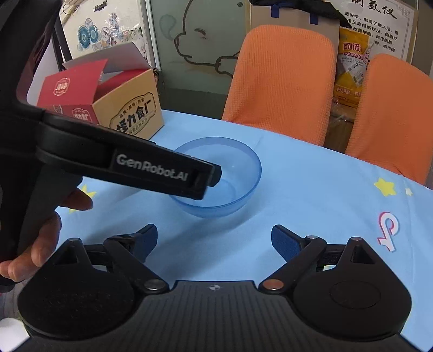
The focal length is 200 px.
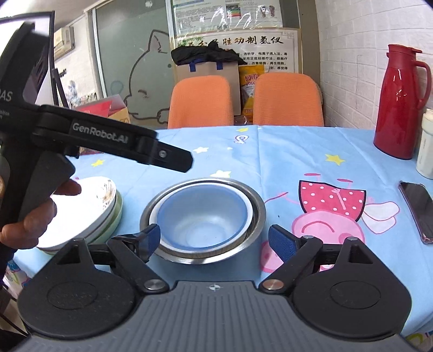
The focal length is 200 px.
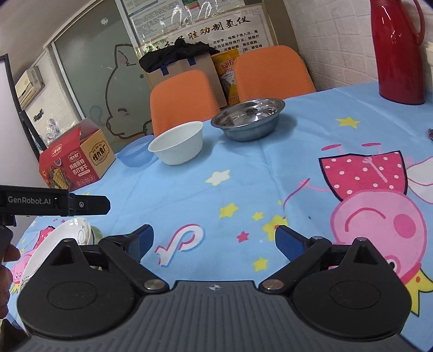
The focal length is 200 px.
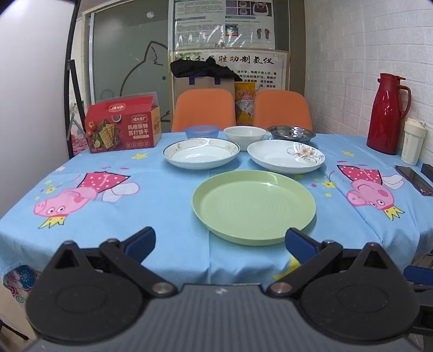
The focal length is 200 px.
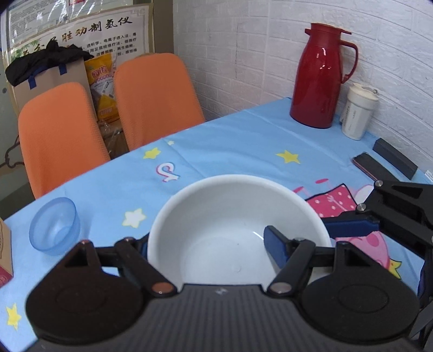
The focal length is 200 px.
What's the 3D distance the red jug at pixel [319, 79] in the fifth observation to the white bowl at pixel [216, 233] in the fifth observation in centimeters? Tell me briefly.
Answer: roughly 47.5 centimeters
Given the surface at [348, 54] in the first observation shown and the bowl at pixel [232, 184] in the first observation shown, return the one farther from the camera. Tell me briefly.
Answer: The surface at [348, 54] in the first observation shown is the farther one.
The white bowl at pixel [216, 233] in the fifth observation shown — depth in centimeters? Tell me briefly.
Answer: It's about 13.7 centimeters away.
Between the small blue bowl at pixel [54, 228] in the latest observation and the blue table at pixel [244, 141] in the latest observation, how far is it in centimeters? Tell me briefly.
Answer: roughly 40.9 centimeters
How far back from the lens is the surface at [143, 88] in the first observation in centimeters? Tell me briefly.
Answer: It's roughly 25.9 centimeters from the lens.
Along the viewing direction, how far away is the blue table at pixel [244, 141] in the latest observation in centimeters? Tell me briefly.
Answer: That's 42.7 centimeters.
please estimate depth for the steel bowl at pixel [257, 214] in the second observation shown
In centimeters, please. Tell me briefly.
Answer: Roughly 21.2 centimeters from the viewpoint.
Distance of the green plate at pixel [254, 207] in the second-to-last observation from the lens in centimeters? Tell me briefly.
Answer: It's about 29.0 centimeters away.
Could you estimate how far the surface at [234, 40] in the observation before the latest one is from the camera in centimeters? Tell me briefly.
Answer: Looks like 125.6 centimeters.
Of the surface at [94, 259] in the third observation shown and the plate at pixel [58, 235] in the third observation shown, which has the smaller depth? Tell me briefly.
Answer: The surface at [94, 259] in the third observation shown, I think.
